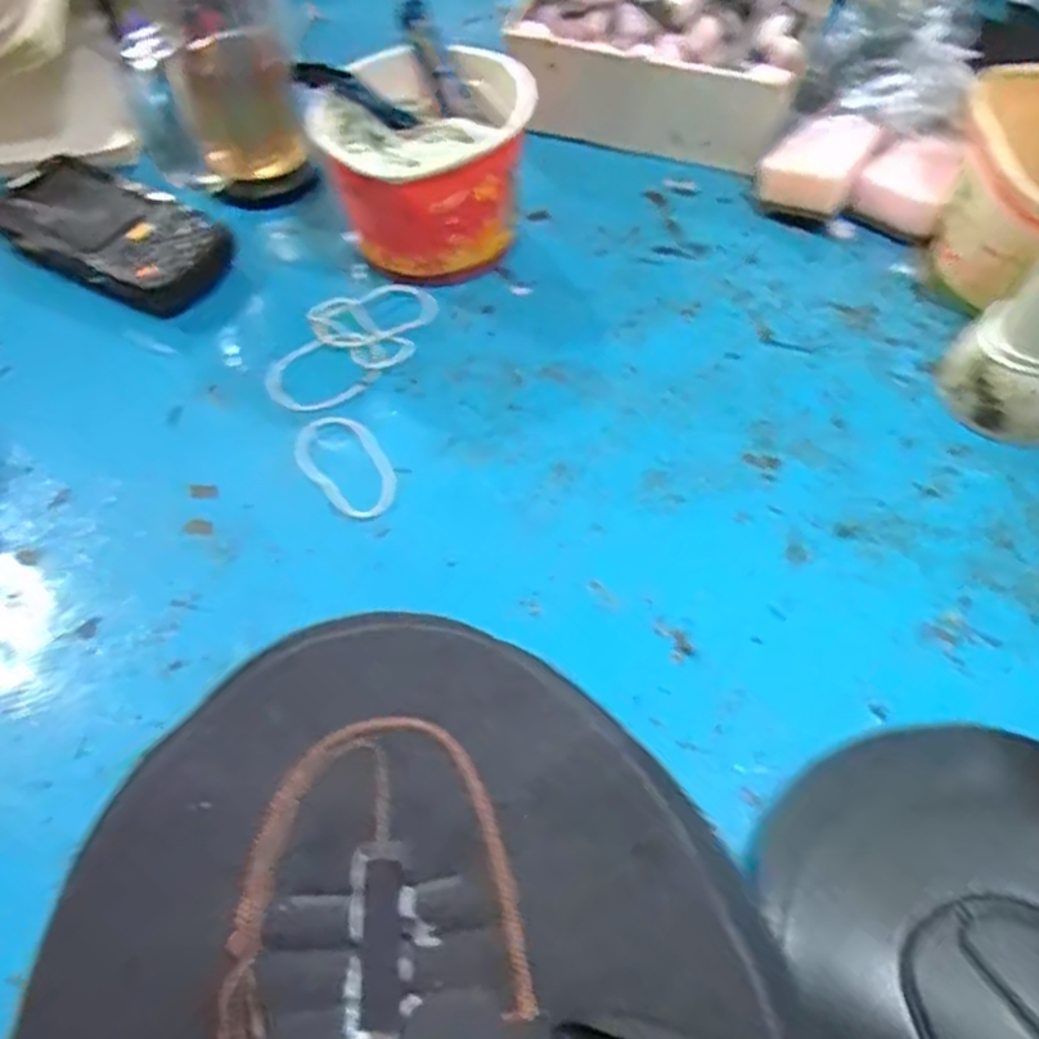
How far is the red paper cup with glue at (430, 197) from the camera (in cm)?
51.0
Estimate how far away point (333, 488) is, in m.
0.431
